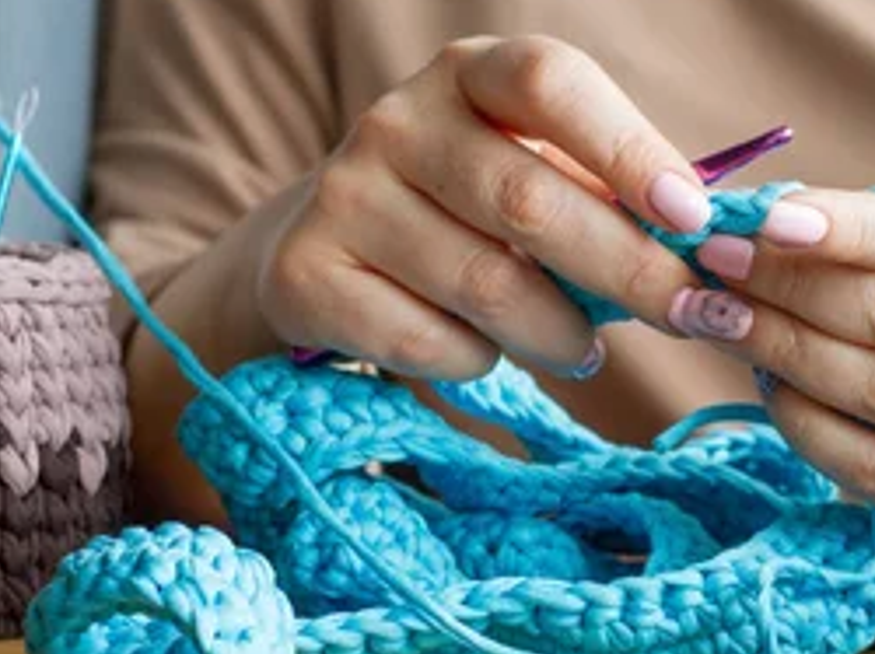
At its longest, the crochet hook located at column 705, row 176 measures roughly 5.9in.
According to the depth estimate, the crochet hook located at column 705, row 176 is 39.8in from the camera.
